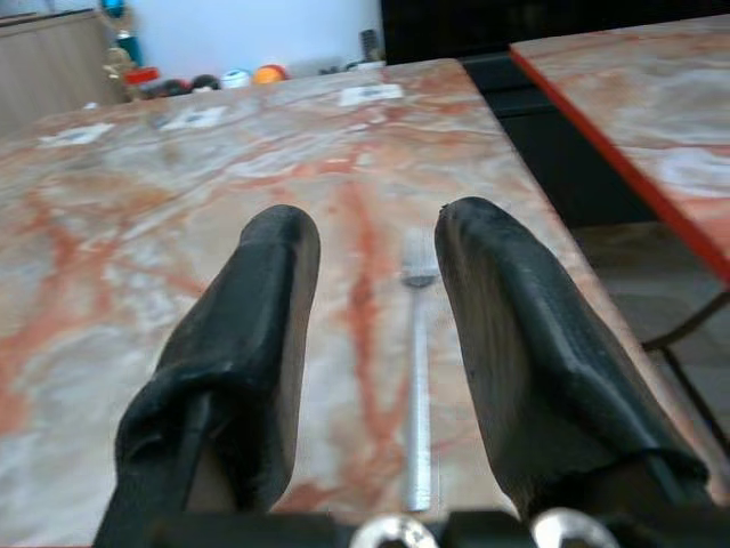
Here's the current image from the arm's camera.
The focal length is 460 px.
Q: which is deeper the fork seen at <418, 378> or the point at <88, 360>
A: the point at <88, 360>
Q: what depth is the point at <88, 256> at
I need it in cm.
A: ~41.0 cm
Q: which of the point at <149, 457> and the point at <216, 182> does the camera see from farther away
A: the point at <216, 182>
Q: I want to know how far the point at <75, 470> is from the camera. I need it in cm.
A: ~22.5 cm
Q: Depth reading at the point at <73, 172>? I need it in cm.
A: ~62.9 cm
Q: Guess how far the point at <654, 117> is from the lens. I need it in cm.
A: ~46.6 cm
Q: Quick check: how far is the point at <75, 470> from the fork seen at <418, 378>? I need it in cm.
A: ~17.7 cm
